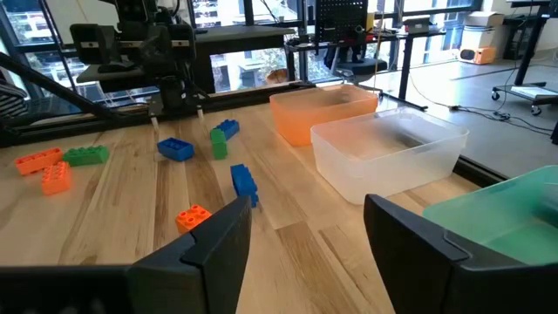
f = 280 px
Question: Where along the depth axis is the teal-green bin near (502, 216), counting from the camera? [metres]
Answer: Roughly 0.286 meters.

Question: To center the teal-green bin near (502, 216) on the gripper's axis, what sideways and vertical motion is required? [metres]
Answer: Slide 0.212 meters right and 0.101 meters down.

